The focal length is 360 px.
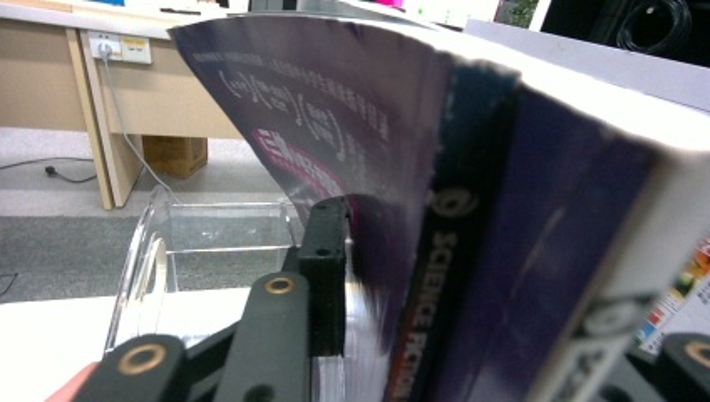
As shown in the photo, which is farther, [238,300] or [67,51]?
[67,51]

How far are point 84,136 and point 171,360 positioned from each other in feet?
7.773

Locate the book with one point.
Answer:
(468, 208)

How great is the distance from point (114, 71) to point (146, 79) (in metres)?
0.095

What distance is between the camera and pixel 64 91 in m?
1.203

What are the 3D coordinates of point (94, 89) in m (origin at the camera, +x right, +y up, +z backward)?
(-0.876, 0.378, -1.216)

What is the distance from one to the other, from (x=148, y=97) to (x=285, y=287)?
1.456 meters

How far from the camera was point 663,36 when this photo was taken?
3.354 ft

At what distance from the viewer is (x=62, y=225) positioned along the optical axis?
133.7cm

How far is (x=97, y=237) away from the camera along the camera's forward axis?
1.311 metres

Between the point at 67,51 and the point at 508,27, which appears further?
the point at 67,51

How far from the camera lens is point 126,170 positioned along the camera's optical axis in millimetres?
1493

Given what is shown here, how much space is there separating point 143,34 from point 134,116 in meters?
0.298

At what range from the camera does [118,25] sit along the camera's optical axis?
1.127 metres

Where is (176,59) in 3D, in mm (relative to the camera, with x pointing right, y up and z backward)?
(-606, 485, -1233)

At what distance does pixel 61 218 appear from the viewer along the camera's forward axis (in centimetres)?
136.3

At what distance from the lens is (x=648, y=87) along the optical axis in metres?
0.153

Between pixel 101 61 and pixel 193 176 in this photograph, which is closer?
pixel 101 61
